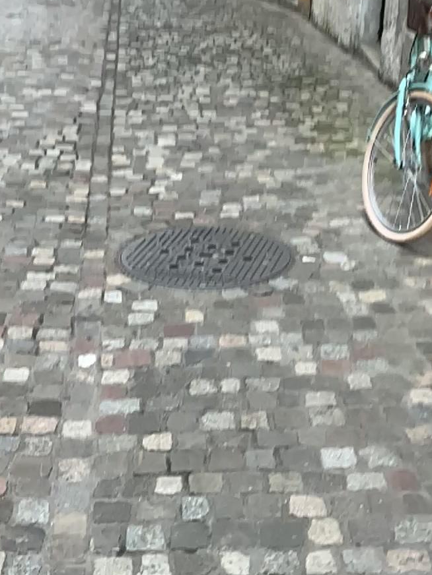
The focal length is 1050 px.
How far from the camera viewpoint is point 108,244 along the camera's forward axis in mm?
4277

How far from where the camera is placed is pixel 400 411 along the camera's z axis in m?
3.12

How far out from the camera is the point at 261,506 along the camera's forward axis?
2.71 m

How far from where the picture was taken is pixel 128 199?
471 cm

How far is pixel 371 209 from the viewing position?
4.44 metres

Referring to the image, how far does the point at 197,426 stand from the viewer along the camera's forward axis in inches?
120

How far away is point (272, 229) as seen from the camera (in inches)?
175

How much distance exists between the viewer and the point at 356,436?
9.86ft

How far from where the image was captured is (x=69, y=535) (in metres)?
2.58
